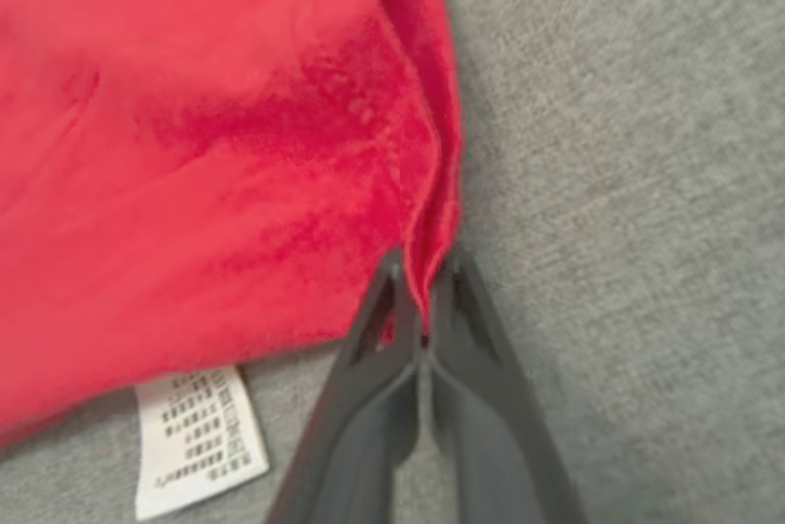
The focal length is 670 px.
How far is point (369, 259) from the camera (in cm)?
9.9
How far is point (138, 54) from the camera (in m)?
0.130
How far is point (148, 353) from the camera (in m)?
0.114
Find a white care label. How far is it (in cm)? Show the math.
Location: (197, 435)
Edge pixels: (169, 377), (205, 499)
Size in pixels = sqrt((205 - 169)**2 + (499 - 377)**2) = 127 px
Actual size ~ 2.2 cm
Depth = focal length * actual size / size in pixels = 670 * 2.2 / 127 = 11.6 cm
